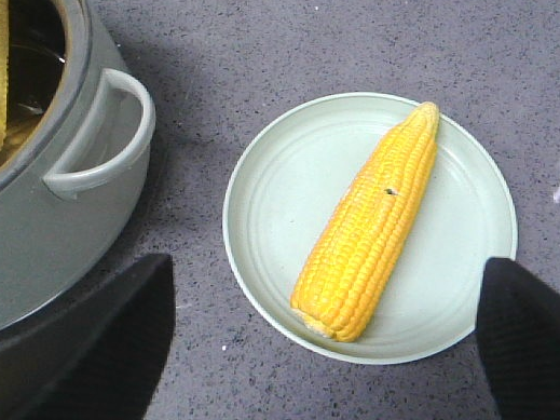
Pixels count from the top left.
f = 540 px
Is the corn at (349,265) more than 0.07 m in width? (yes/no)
no

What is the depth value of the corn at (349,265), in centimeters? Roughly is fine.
around 32 cm

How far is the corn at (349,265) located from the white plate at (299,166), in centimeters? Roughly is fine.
around 10 cm

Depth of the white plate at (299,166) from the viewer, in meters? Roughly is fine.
around 0.39 m

